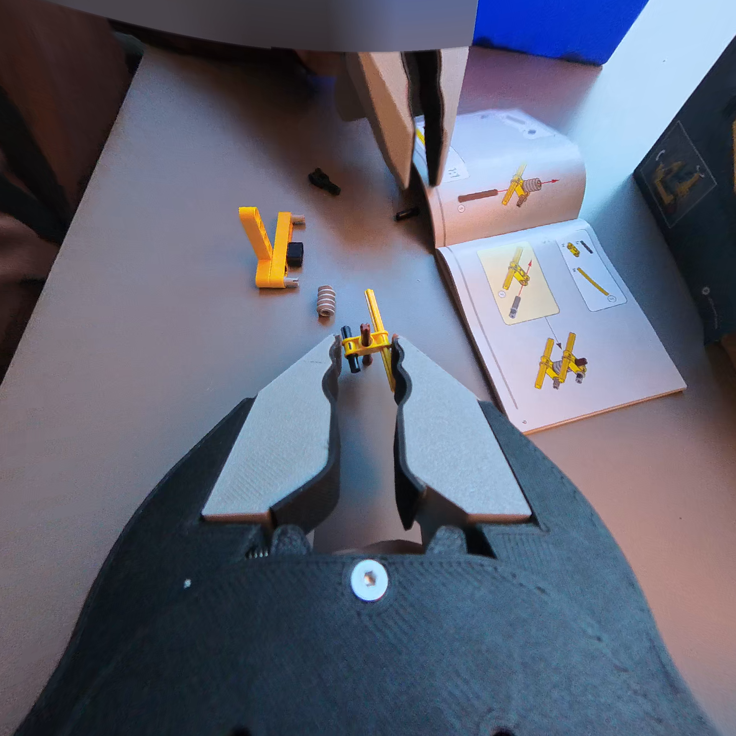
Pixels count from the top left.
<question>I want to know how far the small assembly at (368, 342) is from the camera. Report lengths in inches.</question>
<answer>5.6 inches</answer>
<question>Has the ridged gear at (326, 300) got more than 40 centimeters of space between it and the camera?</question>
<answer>nope</answer>
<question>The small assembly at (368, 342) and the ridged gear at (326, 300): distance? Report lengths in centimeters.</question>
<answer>4.6 centimeters</answer>
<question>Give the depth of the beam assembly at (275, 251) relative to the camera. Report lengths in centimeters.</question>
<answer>18.4 centimeters</answer>
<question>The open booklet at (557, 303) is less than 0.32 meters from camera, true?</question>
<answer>yep</answer>
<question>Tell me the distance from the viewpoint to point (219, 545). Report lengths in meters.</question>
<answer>0.058 meters</answer>
